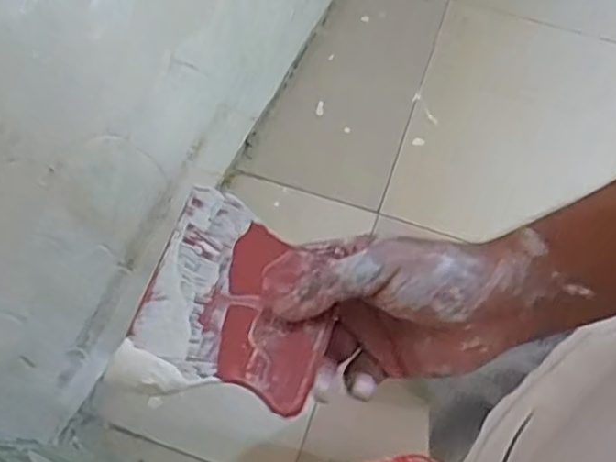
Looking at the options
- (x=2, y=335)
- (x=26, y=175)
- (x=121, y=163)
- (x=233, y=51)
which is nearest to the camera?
(x=26, y=175)

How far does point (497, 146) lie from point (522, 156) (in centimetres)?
6.1

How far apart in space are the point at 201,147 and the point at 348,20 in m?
0.614

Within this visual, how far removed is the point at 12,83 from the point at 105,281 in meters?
0.561

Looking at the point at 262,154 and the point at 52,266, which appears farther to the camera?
the point at 262,154

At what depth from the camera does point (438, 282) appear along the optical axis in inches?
13.73

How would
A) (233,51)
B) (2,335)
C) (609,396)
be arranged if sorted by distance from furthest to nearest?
(233,51), (2,335), (609,396)

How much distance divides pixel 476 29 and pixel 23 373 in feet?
4.265

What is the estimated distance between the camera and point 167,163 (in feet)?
3.988

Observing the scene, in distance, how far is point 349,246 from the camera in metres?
0.391

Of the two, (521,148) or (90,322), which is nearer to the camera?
(90,322)

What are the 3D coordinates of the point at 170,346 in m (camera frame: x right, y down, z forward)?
(-0.075, 0.063, 0.375)

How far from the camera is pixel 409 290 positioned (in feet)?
1.143

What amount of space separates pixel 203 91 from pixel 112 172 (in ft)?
0.789

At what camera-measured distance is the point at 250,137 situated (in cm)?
161.7

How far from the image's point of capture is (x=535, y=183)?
1643 mm

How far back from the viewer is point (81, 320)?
120.6 centimetres

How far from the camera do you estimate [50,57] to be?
74.0 cm

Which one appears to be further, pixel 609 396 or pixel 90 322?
pixel 90 322

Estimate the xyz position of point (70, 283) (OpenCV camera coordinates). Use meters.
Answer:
(-0.369, 0.082, 1.069)

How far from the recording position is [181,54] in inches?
40.91

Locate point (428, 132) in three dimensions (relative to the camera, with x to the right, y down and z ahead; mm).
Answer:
(282, -231, 1638)

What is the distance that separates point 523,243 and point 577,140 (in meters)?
1.496
